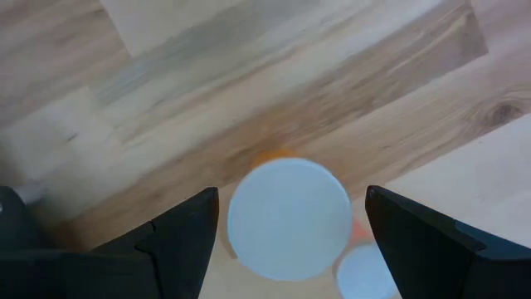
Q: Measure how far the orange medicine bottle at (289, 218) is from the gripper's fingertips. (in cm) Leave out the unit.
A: 1.7
